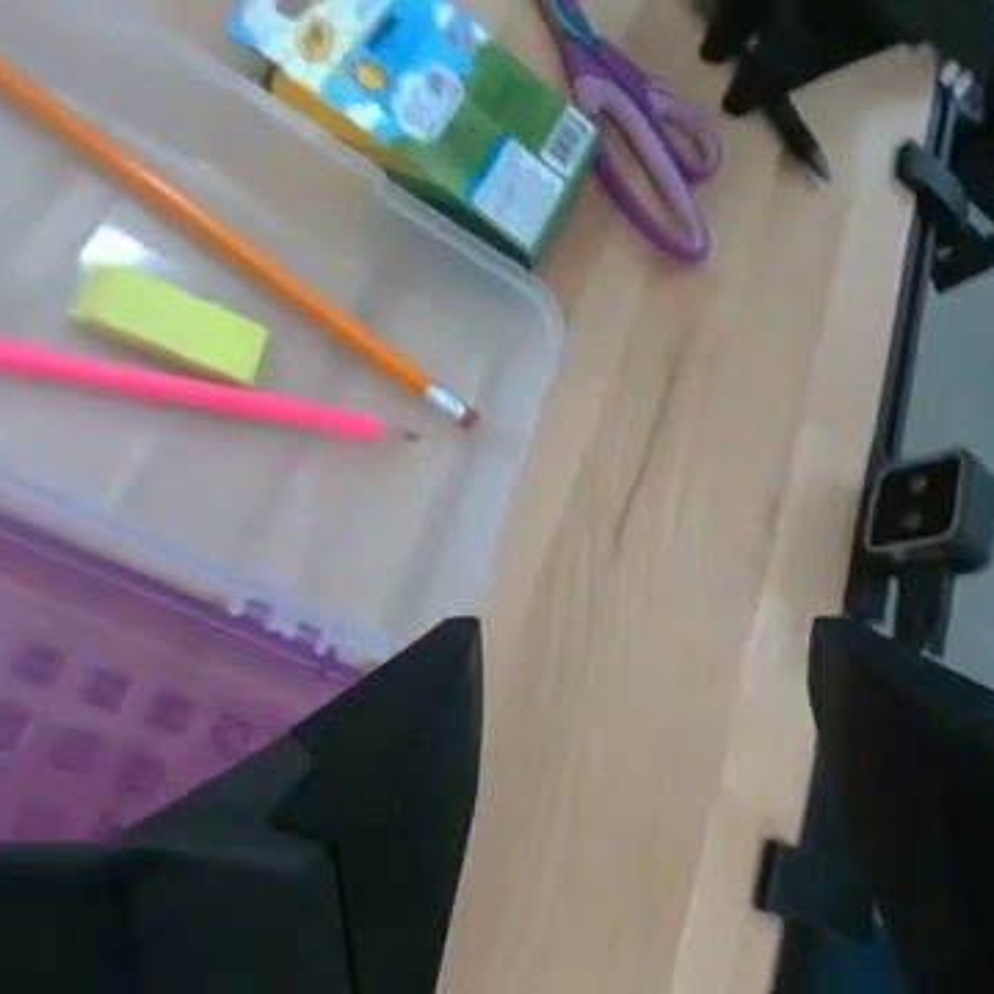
(1) Scanning this image right to left, as in Arabic, would you reach the yellow eraser after or before the centre? Format: JSON
Solution: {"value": "after"}
(2) Splitting the image down the middle and listing items per half, on which half's list, left or right, does the yellow eraser appear? Format: JSON
Solution: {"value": "left"}
